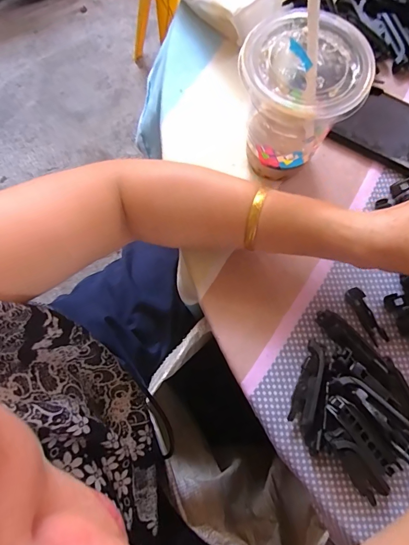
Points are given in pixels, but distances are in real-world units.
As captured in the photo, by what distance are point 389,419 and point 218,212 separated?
0.709ft

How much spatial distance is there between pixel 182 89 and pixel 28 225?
237 millimetres

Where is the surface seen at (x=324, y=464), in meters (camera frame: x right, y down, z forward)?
(0.101, 0.162, 0.307)

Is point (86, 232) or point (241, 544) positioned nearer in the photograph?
point (86, 232)

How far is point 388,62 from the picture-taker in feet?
1.332

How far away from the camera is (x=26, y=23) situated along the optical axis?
131.3 cm

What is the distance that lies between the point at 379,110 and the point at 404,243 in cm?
21.1

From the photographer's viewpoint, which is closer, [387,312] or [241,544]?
[387,312]

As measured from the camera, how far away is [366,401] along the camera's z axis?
0.292 meters

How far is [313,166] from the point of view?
37.9 centimetres

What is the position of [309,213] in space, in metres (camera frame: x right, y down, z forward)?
(0.079, -0.044, 0.274)

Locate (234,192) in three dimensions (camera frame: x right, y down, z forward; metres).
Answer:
(0.025, -0.066, 0.299)

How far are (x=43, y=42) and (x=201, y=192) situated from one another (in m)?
1.367

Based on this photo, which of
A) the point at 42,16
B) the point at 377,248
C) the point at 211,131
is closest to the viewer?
the point at 377,248

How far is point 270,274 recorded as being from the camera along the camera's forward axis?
0.345 meters

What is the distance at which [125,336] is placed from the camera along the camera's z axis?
554 millimetres

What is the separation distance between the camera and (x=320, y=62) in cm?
26.1

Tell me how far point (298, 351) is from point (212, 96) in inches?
11.87

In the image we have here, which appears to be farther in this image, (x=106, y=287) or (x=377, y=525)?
(x=106, y=287)

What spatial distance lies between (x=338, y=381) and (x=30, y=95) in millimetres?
1402

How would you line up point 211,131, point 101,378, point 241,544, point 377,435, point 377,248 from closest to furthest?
point 377,248 → point 377,435 → point 101,378 → point 211,131 → point 241,544

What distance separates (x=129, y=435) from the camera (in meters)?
0.427

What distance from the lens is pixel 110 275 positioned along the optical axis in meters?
0.606
